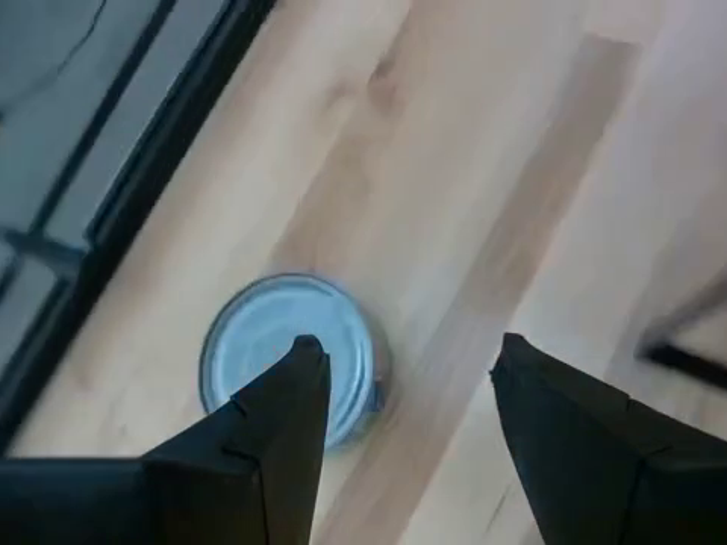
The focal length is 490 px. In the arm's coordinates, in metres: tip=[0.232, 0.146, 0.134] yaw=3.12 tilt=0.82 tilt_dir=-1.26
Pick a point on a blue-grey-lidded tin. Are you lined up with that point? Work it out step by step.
Blue-grey-lidded tin: pixel (291, 305)
Going straight down, the gripper lands at: (483, 427)
Offset right in the picture: about -0.085 m
Offset up in the picture: about 0.059 m
Picture right, in the arm's axes = (cos(yaw), sin(yaw)) = (cos(3.12), sin(3.12)) = (-1.000, 0.022)
Picture up, in the arm's axes = (-sin(yaw), cos(yaw)) = (-0.022, -1.000)
Move = offset right * picture right + offset up * picture up = -0.085 * (-1.000, 0.022) + 0.059 * (-0.022, -1.000) = (0.084, -0.061) m
Target = tip + move = (0.232, 0.146) + (0.084, -0.061) = (0.316, 0.085) m
Distance to move = sqrt(0.084^2 + (-0.061)^2) = 0.104 m
Lined up (within 0.02 m)? 0.104 >= 0.02, so no
